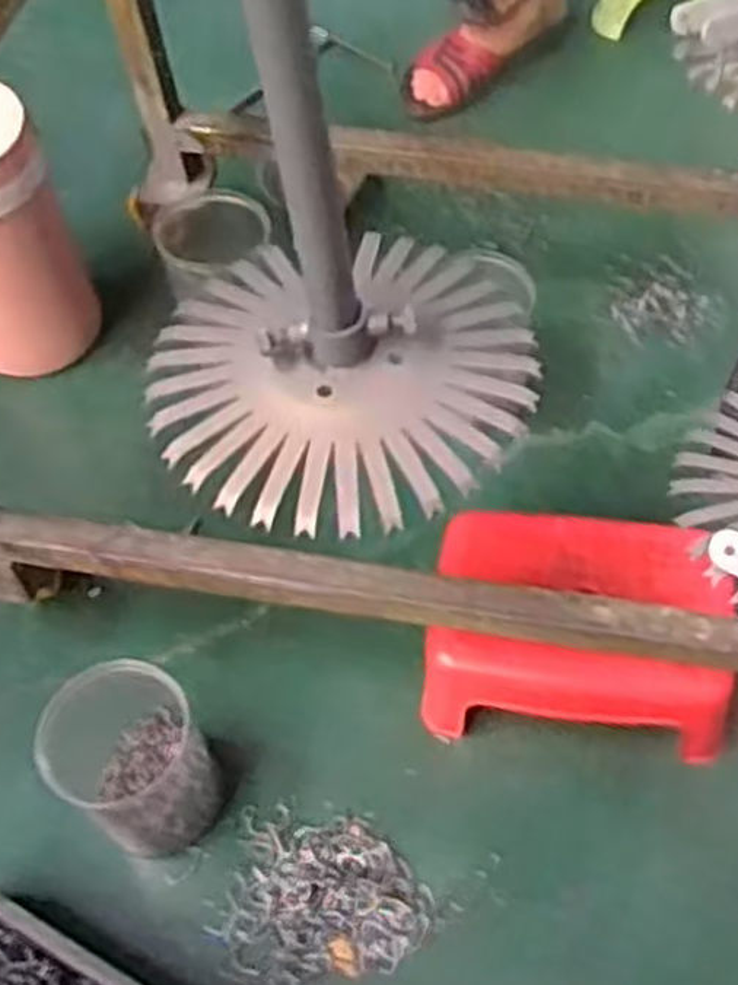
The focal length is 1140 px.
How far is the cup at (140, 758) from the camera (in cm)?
83.0
